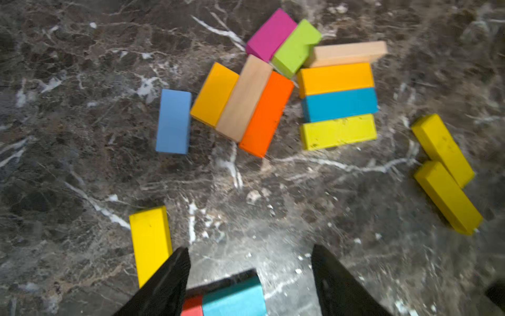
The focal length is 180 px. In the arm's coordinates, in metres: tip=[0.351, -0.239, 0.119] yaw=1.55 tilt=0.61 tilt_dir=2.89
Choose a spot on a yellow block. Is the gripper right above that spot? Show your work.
Yellow block: pixel (151, 240)
Where the gripper would land: (233, 214)
Gap right in the picture ≈ -0.079 m
Gap up in the picture ≈ -0.018 m
Picture right, in the arm's axes = (cos(yaw), sin(yaw)) = (cos(1.55), sin(1.55)) = (0.021, 1.000)
Picture up, in the arm's axes = (-sin(yaw), cos(yaw)) = (-1.000, 0.021)
Move = gap right * picture right + gap up * picture up = -0.079 * (0.021, 1.000) + (-0.018) * (-1.000, 0.021) = (0.016, -0.079) m
Goal = tip + move = (0.351, -0.239) + (0.016, -0.079) = (0.367, -0.318) m
Distance to move = sqrt(0.016^2 + (-0.079)^2) = 0.081 m
Lined up (within 0.02 m)? 0.081 >= 0.02, so no
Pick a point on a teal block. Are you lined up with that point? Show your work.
Teal block: pixel (334, 105)
Where the gripper would land: (233, 214)
Gap right in the picture ≈ 0.115 m
Gap up in the picture ≈ 0.115 m
Picture right, in the arm's axes = (cos(yaw), sin(yaw)) = (cos(1.55), sin(1.55)) = (0.021, 1.000)
Picture up, in the arm's axes = (-sin(yaw), cos(yaw)) = (-1.000, 0.021)
Move = gap right * picture right + gap up * picture up = 0.115 * (0.021, 1.000) + 0.115 * (-1.000, 0.021) = (-0.113, 0.117) m
Goal = tip + move = (0.351, -0.239) + (-0.113, 0.117) = (0.238, -0.122) m
Distance to move = sqrt((-0.113)^2 + 0.117^2) = 0.163 m
Lined up (within 0.02 m)? 0.163 >= 0.02, so no
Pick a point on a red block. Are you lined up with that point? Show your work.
Red block: pixel (195, 303)
Where the gripper would land: (233, 214)
Gap right in the picture ≈ -0.037 m
Gap up in the picture ≈ -0.077 m
Picture right, in the arm's axes = (cos(yaw), sin(yaw)) = (cos(1.55), sin(1.55)) = (0.021, 1.000)
Picture up, in the arm's axes = (-sin(yaw), cos(yaw)) = (-1.000, 0.021)
Move = gap right * picture right + gap up * picture up = -0.037 * (0.021, 1.000) + (-0.077) * (-1.000, 0.021) = (0.076, -0.039) m
Goal = tip + move = (0.351, -0.239) + (0.076, -0.039) = (0.427, -0.278) m
Distance to move = sqrt(0.076^2 + (-0.039)^2) = 0.085 m
Lined up (within 0.02 m)? 0.085 >= 0.02, so no
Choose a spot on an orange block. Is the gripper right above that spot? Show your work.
Orange block: pixel (265, 119)
Where the gripper would land: (233, 214)
Gap right in the picture ≈ 0.032 m
Gap up in the picture ≈ 0.098 m
Picture right, in the arm's axes = (cos(yaw), sin(yaw)) = (cos(1.55), sin(1.55)) = (0.021, 1.000)
Picture up, in the arm's axes = (-sin(yaw), cos(yaw)) = (-1.000, 0.021)
Move = gap right * picture right + gap up * picture up = 0.032 * (0.021, 1.000) + 0.098 * (-1.000, 0.021) = (-0.097, 0.034) m
Goal = tip + move = (0.351, -0.239) + (-0.097, 0.034) = (0.254, -0.205) m
Distance to move = sqrt((-0.097)^2 + 0.034^2) = 0.103 m
Lined up (within 0.02 m)? 0.103 >= 0.02, so no
